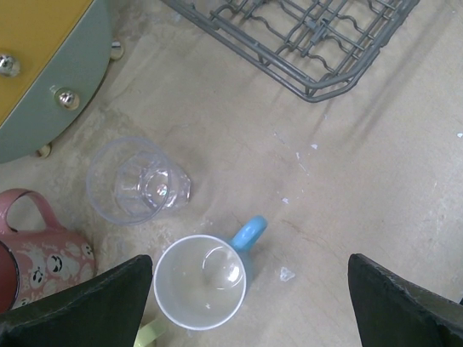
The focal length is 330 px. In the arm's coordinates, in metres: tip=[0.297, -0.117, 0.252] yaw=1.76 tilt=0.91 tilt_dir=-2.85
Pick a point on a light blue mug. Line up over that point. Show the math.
Light blue mug: at (203, 276)
Where the gripper would land: (283, 244)
Gap right in the picture: about -0.092 m
Gap up in the picture: about -0.038 m
Picture right, in the arm's axes = (cos(yaw), sin(yaw)) = (cos(1.76), sin(1.76)) = (-0.188, 0.982)
Picture up, in the arm's axes = (-sin(yaw), cos(yaw)) = (-0.982, -0.188)
Move = gap right * picture right + gap up * picture up = -0.092 * (-0.188, 0.982) + (-0.038) * (-0.982, -0.188) = (0.055, -0.083) m
New position = tip + move = (0.297, -0.117) + (0.055, -0.083) = (0.352, -0.200) m
Distance to move = sqrt(0.055^2 + (-0.083)^2) = 0.100 m
Lined up already (within 0.02 m)? 0.100 >= 0.02, so no
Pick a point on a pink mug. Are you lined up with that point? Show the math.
Pink mug: at (37, 264)
Where the gripper would land: (283, 244)
Gap right in the picture: about -0.224 m
Gap up in the picture: about -0.018 m
Picture right, in the arm's axes = (cos(yaw), sin(yaw)) = (cos(1.76), sin(1.76)) = (-0.188, 0.982)
Picture up, in the arm's axes = (-sin(yaw), cos(yaw)) = (-0.982, -0.188)
Move = gap right * picture right + gap up * picture up = -0.224 * (-0.188, 0.982) + (-0.018) * (-0.982, -0.188) = (0.060, -0.217) m
New position = tip + move = (0.297, -0.117) + (0.060, -0.217) = (0.357, -0.334) m
Distance to move = sqrt(0.060^2 + (-0.217)^2) = 0.225 m
Lined up (within 0.02 m)? 0.225 >= 0.02, so no
